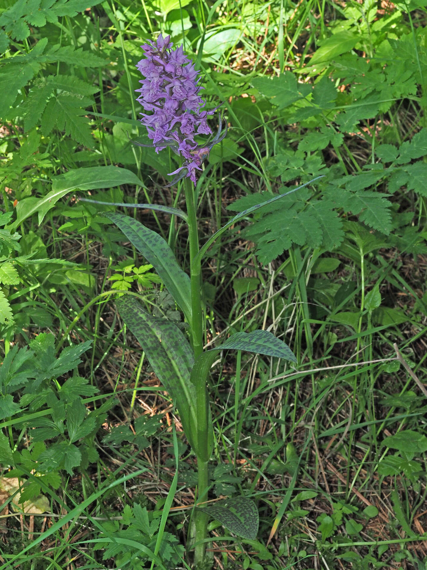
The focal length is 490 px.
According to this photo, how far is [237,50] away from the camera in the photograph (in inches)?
131

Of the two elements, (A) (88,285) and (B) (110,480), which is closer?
(B) (110,480)

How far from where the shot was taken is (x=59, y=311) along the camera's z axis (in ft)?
7.74

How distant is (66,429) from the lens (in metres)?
1.88

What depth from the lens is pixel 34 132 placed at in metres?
2.36

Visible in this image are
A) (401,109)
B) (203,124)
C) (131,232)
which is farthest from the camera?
(401,109)

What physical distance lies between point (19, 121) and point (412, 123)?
2.41 m

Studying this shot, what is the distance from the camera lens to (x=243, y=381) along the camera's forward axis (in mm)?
2484

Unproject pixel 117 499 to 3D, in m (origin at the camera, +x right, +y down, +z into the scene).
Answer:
(-0.43, 0.95, 2.17)

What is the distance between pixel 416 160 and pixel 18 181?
2.34 meters

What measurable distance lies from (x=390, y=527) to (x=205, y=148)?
5.91ft

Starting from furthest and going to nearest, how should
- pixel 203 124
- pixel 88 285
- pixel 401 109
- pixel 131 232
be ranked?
pixel 401 109 → pixel 88 285 → pixel 131 232 → pixel 203 124

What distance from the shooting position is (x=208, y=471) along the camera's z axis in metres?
2.15

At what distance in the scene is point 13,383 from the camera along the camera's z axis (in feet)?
5.76

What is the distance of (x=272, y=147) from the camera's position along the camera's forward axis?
2.96m

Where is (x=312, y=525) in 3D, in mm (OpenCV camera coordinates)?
(442, 1075, 2195)

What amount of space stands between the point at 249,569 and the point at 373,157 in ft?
6.72

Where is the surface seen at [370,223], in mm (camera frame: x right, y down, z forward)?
(674, -265, 2102)

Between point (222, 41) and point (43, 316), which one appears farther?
point (222, 41)

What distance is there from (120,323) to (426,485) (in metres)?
1.69

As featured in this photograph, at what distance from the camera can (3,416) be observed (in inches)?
66.4

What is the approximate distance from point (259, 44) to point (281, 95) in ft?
3.75
